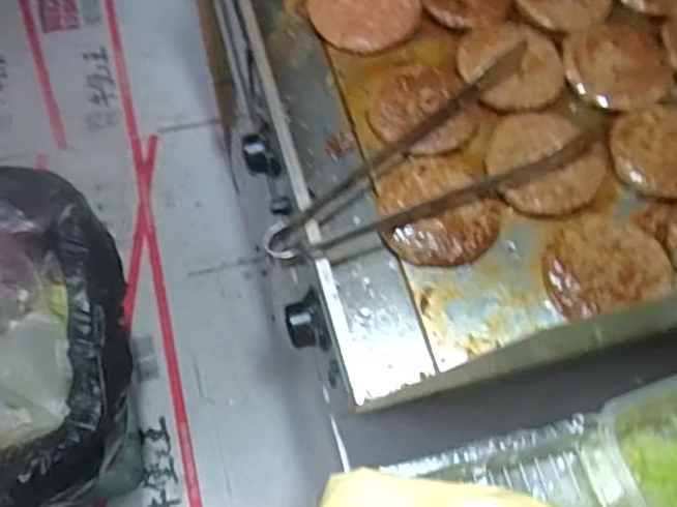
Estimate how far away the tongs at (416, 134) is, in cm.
54.2
